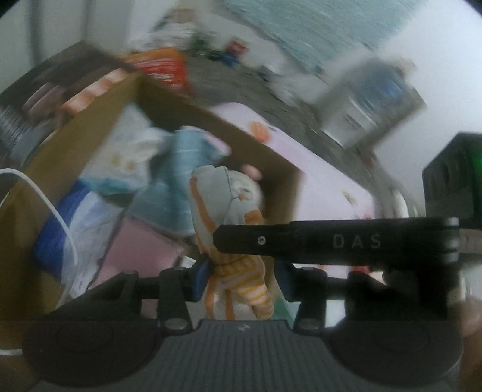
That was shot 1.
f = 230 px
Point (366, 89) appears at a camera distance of four feet.
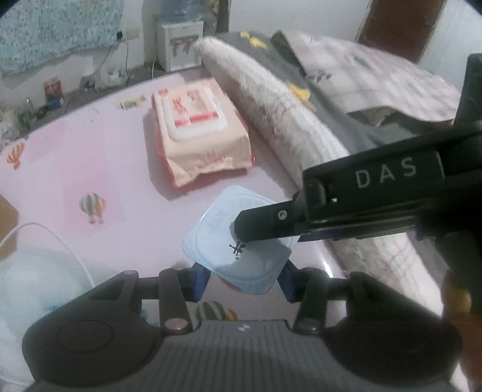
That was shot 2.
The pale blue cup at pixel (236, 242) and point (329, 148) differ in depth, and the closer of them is the pale blue cup at pixel (236, 242).
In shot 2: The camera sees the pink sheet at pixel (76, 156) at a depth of one foot.
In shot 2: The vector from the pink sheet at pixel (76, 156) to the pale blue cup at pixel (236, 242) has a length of one foot.
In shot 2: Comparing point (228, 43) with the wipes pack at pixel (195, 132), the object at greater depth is point (228, 43).
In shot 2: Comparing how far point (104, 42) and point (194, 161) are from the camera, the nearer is point (194, 161).
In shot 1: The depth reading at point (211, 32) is four feet.
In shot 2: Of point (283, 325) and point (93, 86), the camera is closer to point (283, 325).
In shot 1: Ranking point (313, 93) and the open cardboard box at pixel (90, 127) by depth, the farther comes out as point (313, 93).
